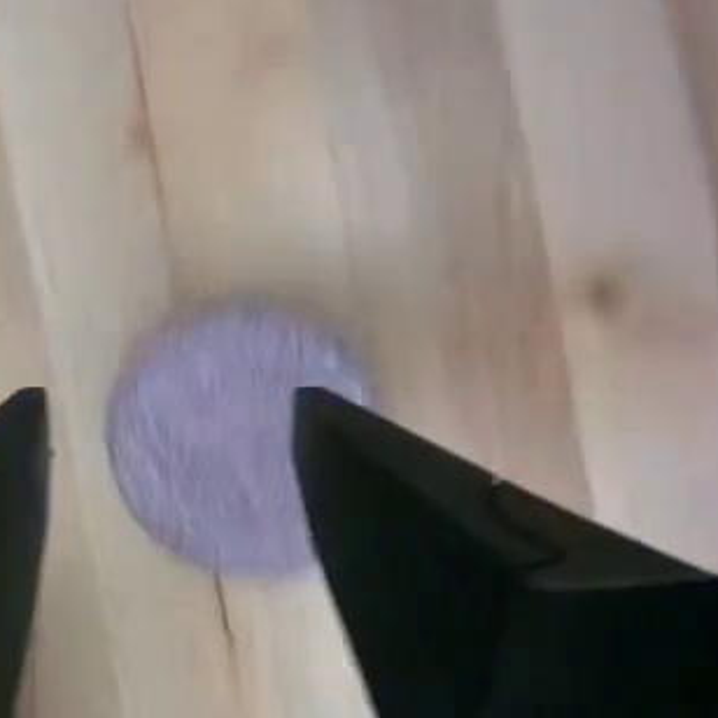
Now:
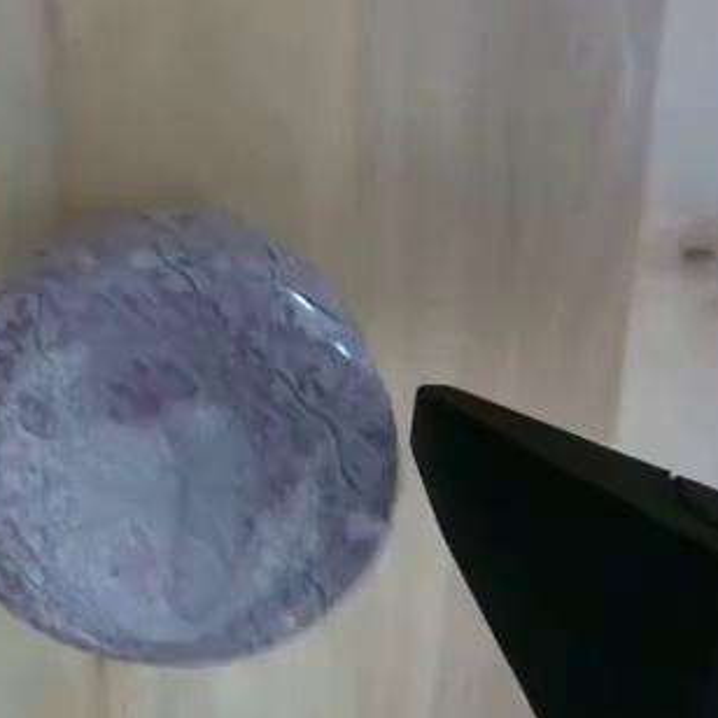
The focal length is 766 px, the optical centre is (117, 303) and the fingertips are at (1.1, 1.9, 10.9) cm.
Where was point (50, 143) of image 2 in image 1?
[165, 270]
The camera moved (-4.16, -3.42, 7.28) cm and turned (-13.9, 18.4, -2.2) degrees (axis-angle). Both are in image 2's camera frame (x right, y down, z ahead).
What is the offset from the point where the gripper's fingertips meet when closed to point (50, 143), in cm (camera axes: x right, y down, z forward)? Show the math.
Same point in image 1: (165, 270)
Lens distortion: small
Without the rotation = (165, 270) rotated by (13.9, -18.4, 2.2) degrees = (-85, 69)
Shift in x = -85 - 50 = -135 px
Pixels from centre = -85 - 117 = -202 px
Depth = (focal length * move right - pixels from centre * move ahead) / shift = (766 * (-4.16) - (-202) * 7.28) / (-135) = (-3186.56 - (-1470.56)) / (-135) = -1716 / (-135) = 12.7 cm
Right of the camera = (x - centre x) * depth / focal length = (50 - 117) * 12.7 / 766 = -1.1 cm
Down from the camera = (y - centre y) * depth / focal length = (143 - 303) * 12.7 / 766 = -2.7 cm
From the fingertips = (right, down, depth) - fingertips = (-1.1, -2.7, 12.7) - (1.1, 1.9, 10.9) = (-2.2, -4.6, 1.8) cm
Is that point where the fingertips would close? no
